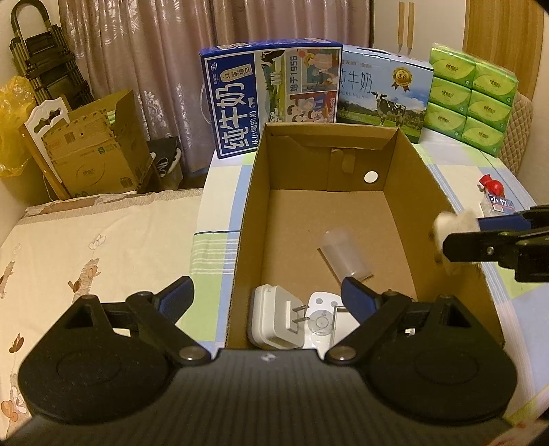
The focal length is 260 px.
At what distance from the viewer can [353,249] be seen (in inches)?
12.82

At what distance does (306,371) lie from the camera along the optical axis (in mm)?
53

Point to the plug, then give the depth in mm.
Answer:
(453, 226), 141 mm

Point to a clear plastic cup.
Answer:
(343,254)

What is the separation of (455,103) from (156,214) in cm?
98.9

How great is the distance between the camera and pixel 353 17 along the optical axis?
107.0cm

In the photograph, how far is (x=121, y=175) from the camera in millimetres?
943

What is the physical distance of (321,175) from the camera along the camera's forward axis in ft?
1.348

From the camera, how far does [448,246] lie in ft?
0.449

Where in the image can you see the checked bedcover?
(213,250)

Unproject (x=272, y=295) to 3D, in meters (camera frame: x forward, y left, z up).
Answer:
(0.237, -0.004, -0.075)

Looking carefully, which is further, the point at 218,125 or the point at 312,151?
the point at 218,125

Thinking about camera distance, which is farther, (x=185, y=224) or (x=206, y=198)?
(x=185, y=224)

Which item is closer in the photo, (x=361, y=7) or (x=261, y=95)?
(x=261, y=95)

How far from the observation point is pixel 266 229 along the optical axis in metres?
0.382

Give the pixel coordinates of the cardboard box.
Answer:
[252,219]

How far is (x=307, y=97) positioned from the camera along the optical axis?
1.574 ft

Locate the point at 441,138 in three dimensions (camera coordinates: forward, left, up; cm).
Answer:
(57.0, -48.3, 22.1)

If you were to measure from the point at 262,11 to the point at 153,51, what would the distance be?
0.664m

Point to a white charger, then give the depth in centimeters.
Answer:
(271, 317), 22.1 centimeters

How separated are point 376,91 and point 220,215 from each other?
1.468 ft

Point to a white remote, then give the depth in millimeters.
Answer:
[323,317], 264 millimeters

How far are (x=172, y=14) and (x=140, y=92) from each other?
539 mm
